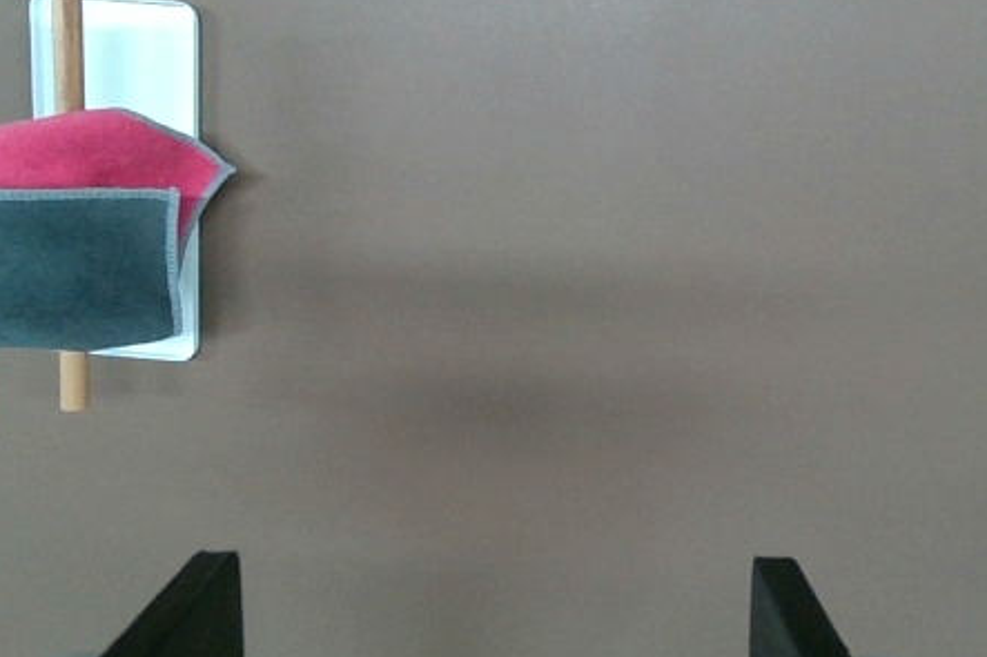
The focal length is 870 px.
what's the forward distance to the grey fabric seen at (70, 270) from the fingertips along the approach axis
I need it in millimetres. Answer: 306
Looking at the image, how far left or right of the fingertips is the grey fabric? I need it in millimetres. Answer: 255 left
